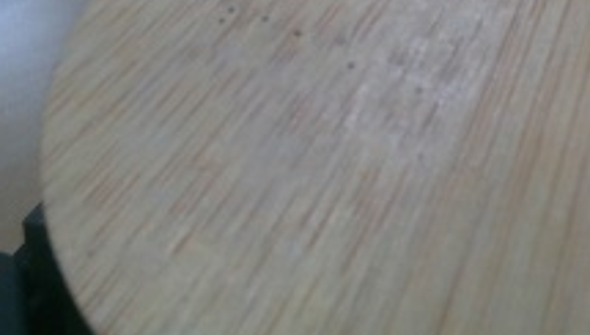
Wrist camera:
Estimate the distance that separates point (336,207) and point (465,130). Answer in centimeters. around 1.1 cm
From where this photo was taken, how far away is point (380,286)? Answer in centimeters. around 3.7 cm
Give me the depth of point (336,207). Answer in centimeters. around 4.0 cm
